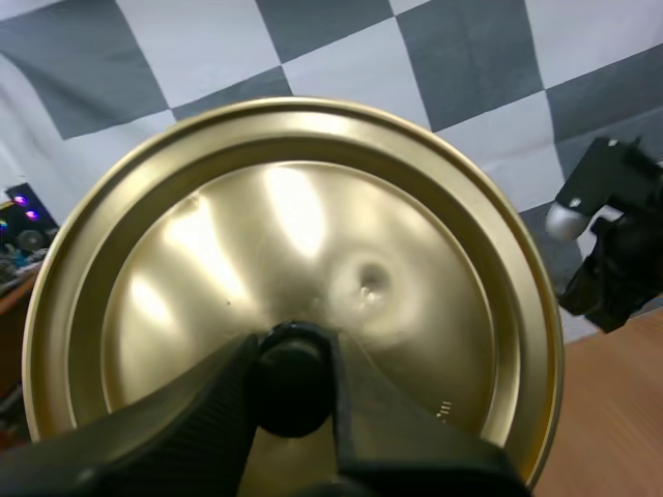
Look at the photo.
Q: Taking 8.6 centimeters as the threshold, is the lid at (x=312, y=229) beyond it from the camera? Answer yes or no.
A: yes
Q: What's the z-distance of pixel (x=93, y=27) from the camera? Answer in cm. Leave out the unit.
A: 50.3
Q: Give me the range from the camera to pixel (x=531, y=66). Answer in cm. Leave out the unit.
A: 52.4
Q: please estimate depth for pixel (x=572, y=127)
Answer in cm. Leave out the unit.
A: 54.9
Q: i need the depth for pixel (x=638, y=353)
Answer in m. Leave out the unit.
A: 0.580
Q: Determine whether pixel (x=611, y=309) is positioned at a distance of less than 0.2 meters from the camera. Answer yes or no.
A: no
